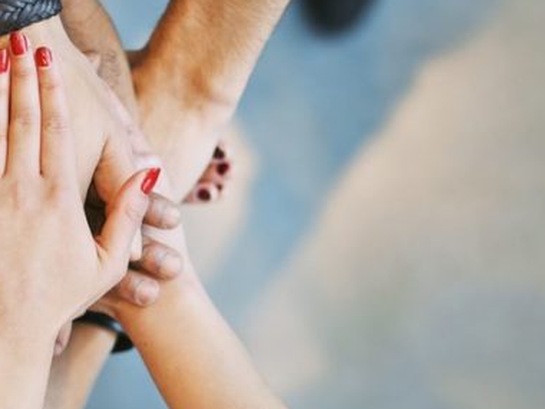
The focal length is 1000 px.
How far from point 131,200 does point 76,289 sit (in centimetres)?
9

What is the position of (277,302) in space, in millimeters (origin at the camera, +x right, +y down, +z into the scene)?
(6, 129, 1332)

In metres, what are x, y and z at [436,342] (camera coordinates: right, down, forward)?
(0.21, 0.18, 1.35)

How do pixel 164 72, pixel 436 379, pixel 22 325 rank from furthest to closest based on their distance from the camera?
pixel 436 379, pixel 164 72, pixel 22 325

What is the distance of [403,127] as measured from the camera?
1391 mm

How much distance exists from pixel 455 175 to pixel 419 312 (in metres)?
0.19

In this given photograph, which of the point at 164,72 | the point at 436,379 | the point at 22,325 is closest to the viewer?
the point at 22,325

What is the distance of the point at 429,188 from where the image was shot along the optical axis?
54.3 inches

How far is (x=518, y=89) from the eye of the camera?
55.9 inches

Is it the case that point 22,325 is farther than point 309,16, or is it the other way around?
point 309,16

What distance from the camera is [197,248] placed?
1.32 metres

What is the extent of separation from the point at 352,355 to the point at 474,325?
17cm

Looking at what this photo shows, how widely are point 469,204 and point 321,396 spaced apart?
325mm

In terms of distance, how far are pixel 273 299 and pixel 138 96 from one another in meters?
0.43

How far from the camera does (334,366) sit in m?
1.33

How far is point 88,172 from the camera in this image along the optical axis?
2.81 ft

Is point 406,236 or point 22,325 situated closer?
point 22,325

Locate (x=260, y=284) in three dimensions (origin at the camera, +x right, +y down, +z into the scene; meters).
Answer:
(-0.02, 0.11, 1.33)

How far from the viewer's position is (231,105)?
103cm

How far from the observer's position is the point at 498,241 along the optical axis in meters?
1.38

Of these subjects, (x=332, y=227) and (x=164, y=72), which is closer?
(x=164, y=72)

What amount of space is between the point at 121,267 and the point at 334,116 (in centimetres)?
63

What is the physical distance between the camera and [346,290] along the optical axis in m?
1.35
